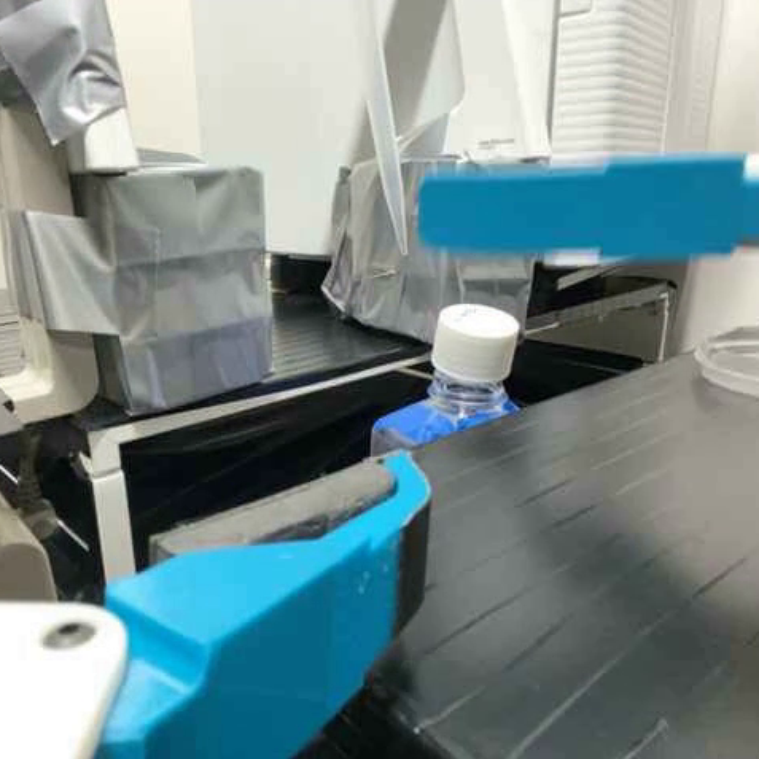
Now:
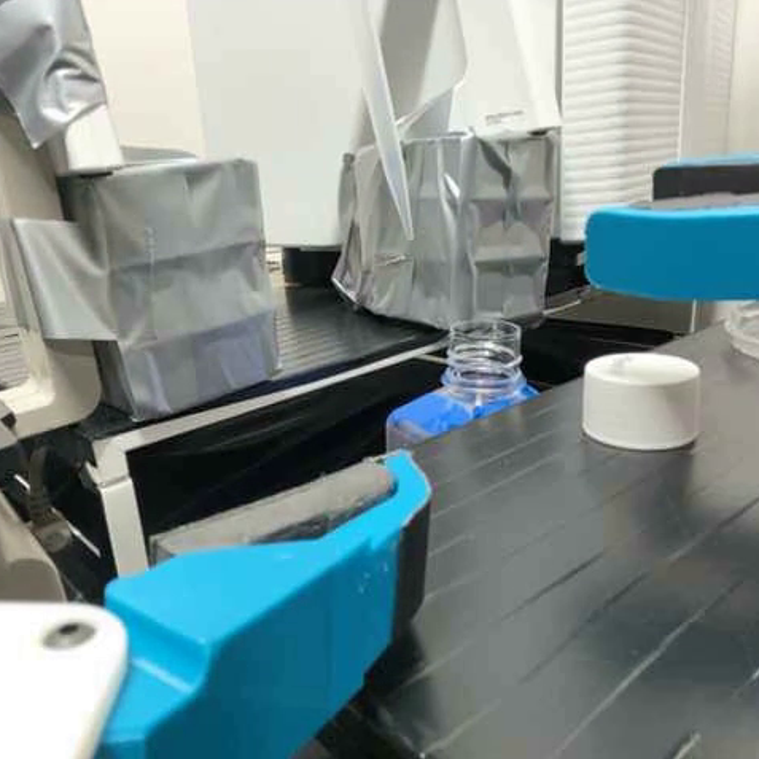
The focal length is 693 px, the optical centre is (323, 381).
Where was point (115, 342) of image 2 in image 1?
[116, 337]
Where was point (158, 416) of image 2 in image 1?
[153, 411]
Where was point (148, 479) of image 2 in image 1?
[136, 473]
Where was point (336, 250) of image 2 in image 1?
[326, 260]
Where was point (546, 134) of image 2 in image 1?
[536, 163]
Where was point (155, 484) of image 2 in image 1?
[141, 478]
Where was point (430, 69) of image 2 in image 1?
[428, 92]
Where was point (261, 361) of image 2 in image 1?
[255, 364]
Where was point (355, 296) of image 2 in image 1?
[344, 306]
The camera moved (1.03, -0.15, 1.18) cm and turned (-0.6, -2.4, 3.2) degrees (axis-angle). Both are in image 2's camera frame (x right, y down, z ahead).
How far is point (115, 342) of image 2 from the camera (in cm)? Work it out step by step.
In image 1: (116, 337)
Lens distortion: small
Without the rotation = (116, 337) rotated by (0.6, 2.4, -3.2) degrees = (145, 341)
Shift in x = 145 − 115 = 30 px
Pixels from centre = 145 − 323 = -178 px
Depth = (focal length × move right − pixels from centre × move ahead) ÷ shift = (693 × 1.03 − (-178) × 1.18) ÷ 30 = (713.79 − (-210.04)) ÷ 30 = 923.83 ÷ 30 = 30.8 cm
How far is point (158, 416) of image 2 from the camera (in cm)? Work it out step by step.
In image 1: (153, 411)
Lens distortion: small
Without the rotation = (153, 411) rotated by (0.6, 2.4, -3.2) degrees = (185, 412)
Shift in x = 185 − 158 = 27 px
Pixels from centre = 185 − 323 = -138 px
Depth = (focal length × move right − pixels from centre × move ahead) ÷ shift = (693 × 1.03 − (-138) × 1.18) ÷ 27 = (713.79 − (-162.84)) ÷ 27 = 876.63 ÷ 27 = 32.5 cm
